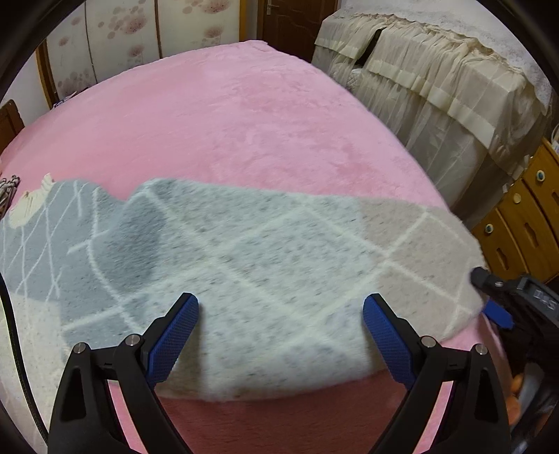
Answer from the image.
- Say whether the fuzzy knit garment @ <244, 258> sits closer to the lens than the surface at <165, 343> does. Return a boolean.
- False
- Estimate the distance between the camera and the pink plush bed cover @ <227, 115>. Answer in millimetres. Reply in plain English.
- The estimated depth of the pink plush bed cover @ <227, 115> from the camera is 241mm.
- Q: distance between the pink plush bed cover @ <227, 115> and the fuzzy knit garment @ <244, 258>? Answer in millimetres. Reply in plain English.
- A string stretched from the pink plush bed cover @ <227, 115> to the fuzzy knit garment @ <244, 258> would measure 205mm.
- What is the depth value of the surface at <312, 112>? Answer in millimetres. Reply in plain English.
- The estimated depth of the surface at <312, 112> from the camera is 253mm.
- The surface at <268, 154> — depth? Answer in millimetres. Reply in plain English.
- From the lens, the surface at <268, 154> is about 196mm away.
